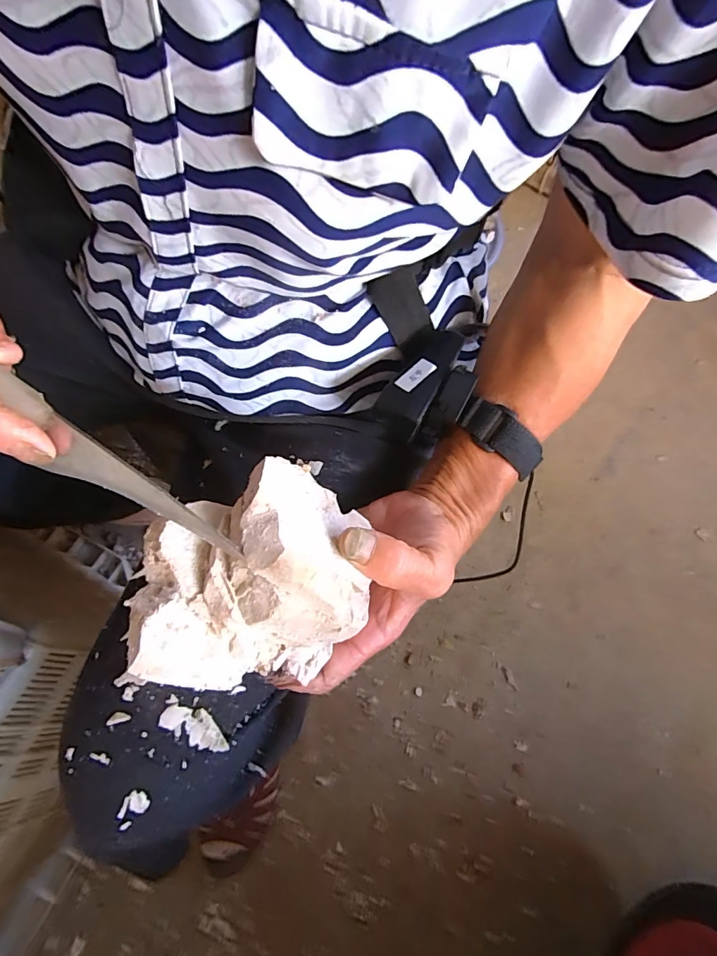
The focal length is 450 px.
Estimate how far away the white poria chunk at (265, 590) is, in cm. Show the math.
Opposite edges: (123, 601), (369, 601)
Actual size ~ 11.3 cm
Apparent size = 369 - 123 = 246 px
Depth = focal length * actual size / apparent size = 450 * 11.3 / 246 = 20.7 cm
